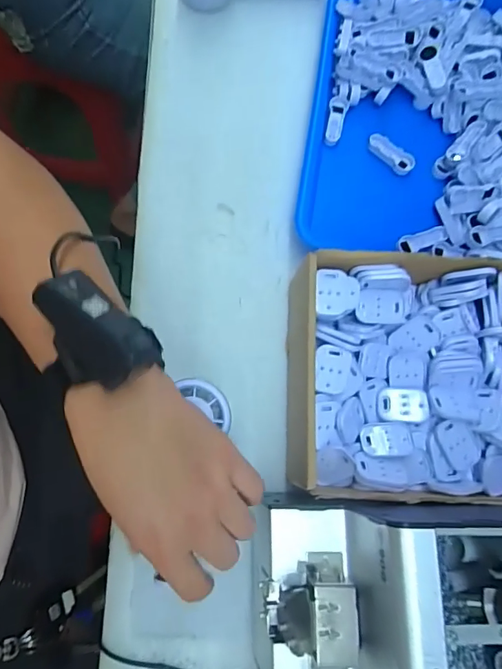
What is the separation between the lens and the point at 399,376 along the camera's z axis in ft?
1.282

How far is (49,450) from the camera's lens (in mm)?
390

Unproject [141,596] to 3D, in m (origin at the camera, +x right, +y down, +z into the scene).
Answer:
(-0.091, 0.214, 0.339)

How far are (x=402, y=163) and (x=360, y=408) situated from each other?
0.829 ft

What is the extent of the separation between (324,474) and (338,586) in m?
0.089

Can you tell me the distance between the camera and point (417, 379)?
389 millimetres

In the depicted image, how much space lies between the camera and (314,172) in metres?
0.450

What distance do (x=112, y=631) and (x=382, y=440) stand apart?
0.266 m

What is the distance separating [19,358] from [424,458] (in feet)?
1.187

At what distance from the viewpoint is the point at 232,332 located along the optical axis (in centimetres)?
40.2

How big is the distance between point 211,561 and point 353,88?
452 mm

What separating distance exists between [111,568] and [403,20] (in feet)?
1.927

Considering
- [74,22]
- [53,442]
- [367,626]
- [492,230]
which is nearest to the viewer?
[367,626]

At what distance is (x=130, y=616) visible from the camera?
334 mm

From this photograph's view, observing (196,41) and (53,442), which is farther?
(196,41)

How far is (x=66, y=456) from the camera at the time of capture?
394 millimetres

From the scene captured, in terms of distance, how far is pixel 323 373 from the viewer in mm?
365

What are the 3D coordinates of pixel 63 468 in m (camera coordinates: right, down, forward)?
(-0.180, 0.129, 0.391)

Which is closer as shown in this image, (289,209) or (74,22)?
(289,209)

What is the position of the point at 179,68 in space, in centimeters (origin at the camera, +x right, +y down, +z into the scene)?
(-7.9, -27.6, 45.8)

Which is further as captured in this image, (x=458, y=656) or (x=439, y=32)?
(x=439, y=32)

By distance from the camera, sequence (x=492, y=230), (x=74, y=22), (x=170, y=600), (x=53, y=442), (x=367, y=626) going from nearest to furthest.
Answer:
(x=367, y=626)
(x=170, y=600)
(x=53, y=442)
(x=492, y=230)
(x=74, y=22)

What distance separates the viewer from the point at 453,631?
0.253 meters
